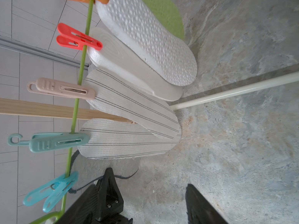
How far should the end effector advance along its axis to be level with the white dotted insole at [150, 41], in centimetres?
Estimated 15 cm.
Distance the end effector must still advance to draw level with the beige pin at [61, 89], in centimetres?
It's 8 cm.
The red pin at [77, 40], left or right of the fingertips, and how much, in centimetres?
Something like 7 cm to the left.
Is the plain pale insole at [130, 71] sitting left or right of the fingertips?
Left!
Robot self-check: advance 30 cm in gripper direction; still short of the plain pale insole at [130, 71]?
no
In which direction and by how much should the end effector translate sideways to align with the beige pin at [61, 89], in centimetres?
Just about 9 cm to the left.
